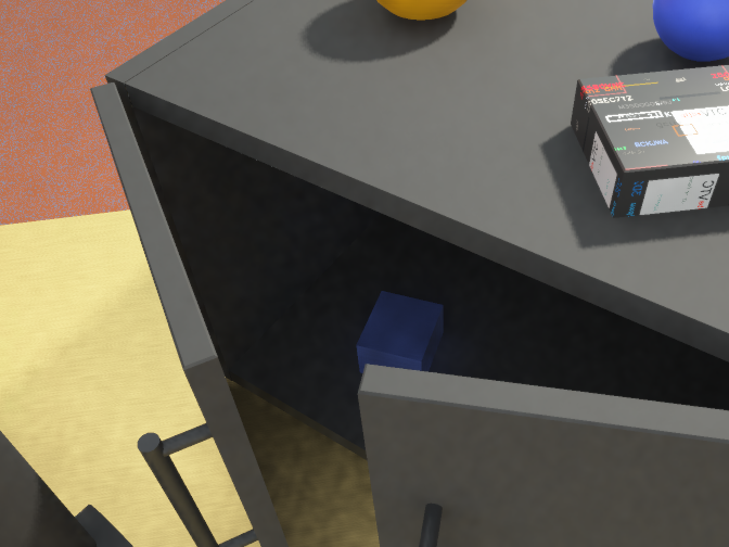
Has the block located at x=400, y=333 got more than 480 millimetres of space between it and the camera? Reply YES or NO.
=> YES
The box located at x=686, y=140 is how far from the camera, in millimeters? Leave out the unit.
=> 321
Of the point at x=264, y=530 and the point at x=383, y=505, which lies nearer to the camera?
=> point at x=383, y=505
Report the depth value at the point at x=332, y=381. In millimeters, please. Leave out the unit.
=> 630
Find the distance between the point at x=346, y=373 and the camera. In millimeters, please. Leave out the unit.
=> 634
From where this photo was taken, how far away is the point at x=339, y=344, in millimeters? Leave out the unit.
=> 656
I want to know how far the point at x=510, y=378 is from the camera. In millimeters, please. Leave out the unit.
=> 617
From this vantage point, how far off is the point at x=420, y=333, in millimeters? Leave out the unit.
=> 607
